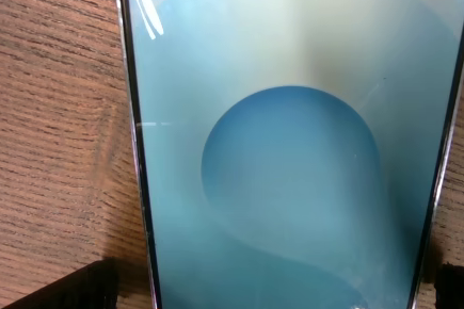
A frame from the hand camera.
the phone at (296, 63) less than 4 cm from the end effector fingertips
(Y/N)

N.

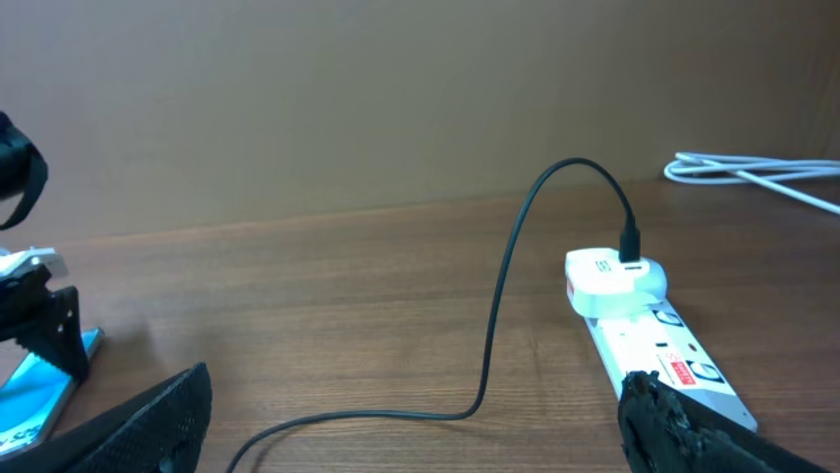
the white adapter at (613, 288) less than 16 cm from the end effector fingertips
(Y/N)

N.

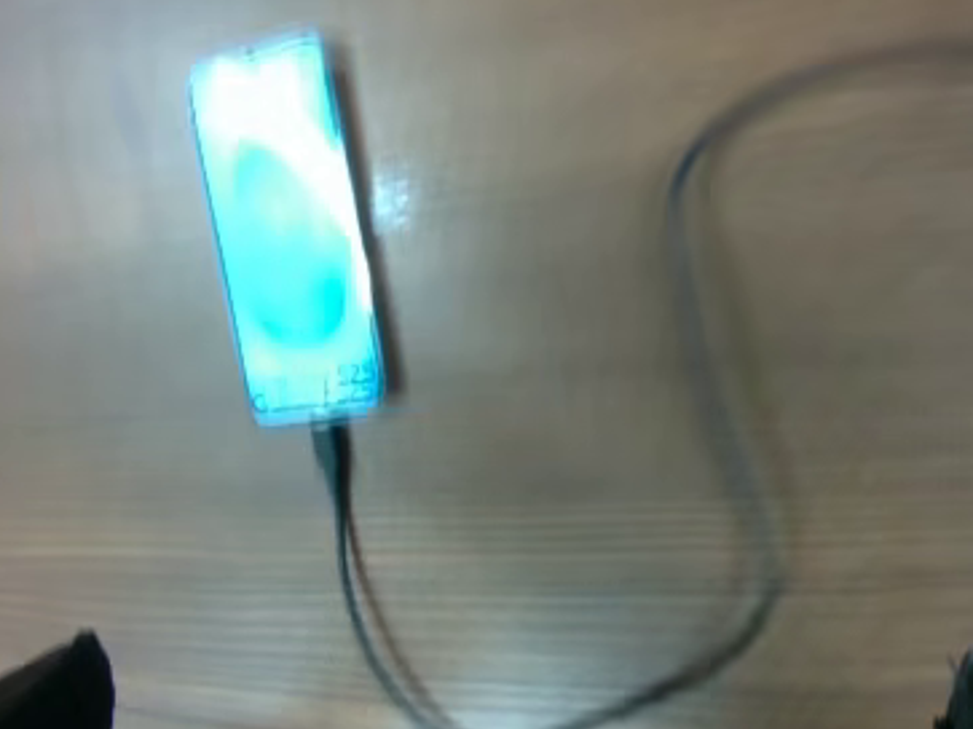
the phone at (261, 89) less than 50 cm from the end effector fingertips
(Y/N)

Y.

